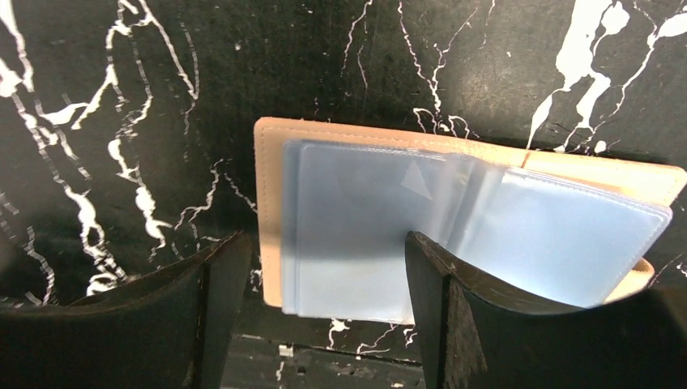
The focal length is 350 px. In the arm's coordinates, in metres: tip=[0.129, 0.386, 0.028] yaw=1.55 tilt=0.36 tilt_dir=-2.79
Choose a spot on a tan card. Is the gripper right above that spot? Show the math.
Tan card: pixel (652, 182)
Where the gripper would land: (327, 232)
Offset right in the picture ≈ 0.123 m
Offset up in the picture ≈ 0.031 m
Picture right, in the arm's axes = (cos(yaw), sin(yaw)) = (cos(1.55), sin(1.55)) = (0.021, 1.000)
Picture up, in the arm's axes = (-sin(yaw), cos(yaw)) = (-1.000, 0.021)
Move = offset right × picture right + offset up × picture up = 0.123 × (0.021, 1.000) + 0.031 × (-1.000, 0.021) = (-0.028, 0.124) m
Target = tip + move = (0.129, 0.386) + (-0.028, 0.124) = (0.101, 0.510) m
Distance to move = √((-0.028)² + 0.124²) = 0.127 m
Lined up (within 0.02 m)? 0.127 ≥ 0.02, so no
